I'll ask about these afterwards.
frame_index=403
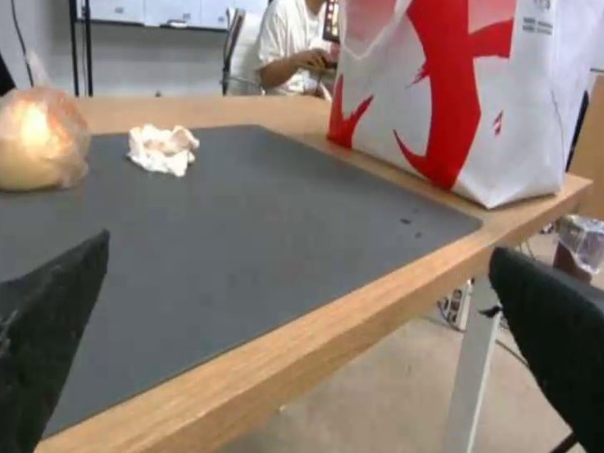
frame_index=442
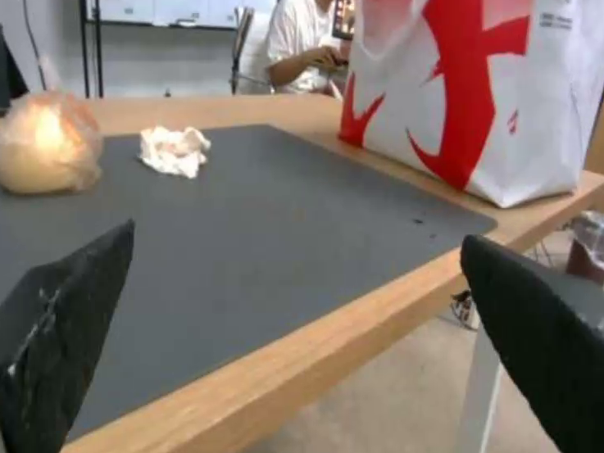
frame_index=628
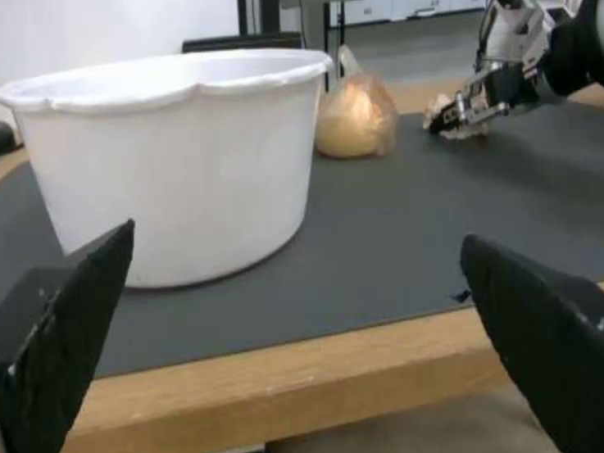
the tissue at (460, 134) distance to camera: 463 millimetres
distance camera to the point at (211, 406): 170 millimetres
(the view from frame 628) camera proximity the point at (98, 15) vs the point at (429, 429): the point at (98, 15)
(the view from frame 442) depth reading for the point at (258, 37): 2409 millimetres
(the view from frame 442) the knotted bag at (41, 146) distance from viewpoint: 302 millimetres
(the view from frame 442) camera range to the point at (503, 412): 1418 millimetres
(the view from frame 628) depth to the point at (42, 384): 73 millimetres
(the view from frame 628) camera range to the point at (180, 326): 205 millimetres
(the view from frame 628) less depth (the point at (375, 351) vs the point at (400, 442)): the point at (375, 351)
